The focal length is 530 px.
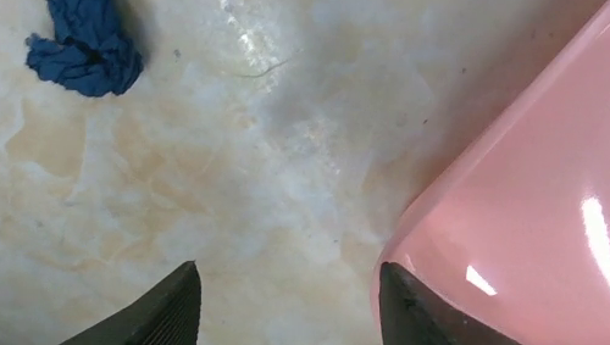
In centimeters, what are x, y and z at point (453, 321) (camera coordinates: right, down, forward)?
(2.9, 2.9, 10.3)

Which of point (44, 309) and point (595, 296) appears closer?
point (595, 296)

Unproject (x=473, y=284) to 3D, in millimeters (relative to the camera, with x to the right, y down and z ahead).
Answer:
(60, 40, 187)

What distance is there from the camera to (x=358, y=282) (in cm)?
20.0

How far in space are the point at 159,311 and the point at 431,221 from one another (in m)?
0.102

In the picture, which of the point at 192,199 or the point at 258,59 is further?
the point at 192,199

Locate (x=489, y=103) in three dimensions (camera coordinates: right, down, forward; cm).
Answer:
(5.2, -1.9, 15.1)

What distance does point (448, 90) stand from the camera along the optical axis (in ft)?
0.498

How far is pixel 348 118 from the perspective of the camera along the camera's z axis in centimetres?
16.3

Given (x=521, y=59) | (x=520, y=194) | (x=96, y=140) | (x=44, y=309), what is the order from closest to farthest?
(x=521, y=59) → (x=520, y=194) → (x=96, y=140) → (x=44, y=309)

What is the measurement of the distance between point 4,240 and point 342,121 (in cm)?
16.9

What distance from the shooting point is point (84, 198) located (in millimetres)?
206

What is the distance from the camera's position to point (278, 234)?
7.68 inches

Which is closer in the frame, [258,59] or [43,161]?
[258,59]

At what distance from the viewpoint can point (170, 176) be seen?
0.191 meters

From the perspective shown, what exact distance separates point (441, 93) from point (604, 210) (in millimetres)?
63

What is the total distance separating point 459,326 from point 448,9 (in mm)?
83

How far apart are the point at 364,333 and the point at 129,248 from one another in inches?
4.08

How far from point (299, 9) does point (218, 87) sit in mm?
36

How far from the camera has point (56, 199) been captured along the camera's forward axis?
210mm

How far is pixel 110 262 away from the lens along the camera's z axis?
0.225 meters

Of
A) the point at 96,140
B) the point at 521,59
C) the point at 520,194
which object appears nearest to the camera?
the point at 521,59

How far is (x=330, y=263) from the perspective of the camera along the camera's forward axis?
0.650 feet
